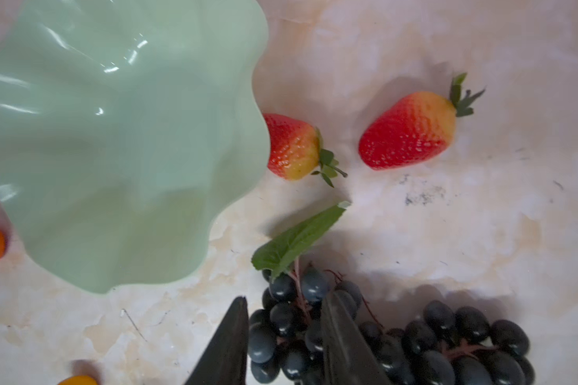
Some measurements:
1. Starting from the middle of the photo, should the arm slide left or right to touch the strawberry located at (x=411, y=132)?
right
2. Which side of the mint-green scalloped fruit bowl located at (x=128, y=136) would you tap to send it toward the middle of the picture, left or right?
left
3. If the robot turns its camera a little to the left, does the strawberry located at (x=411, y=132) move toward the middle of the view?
no
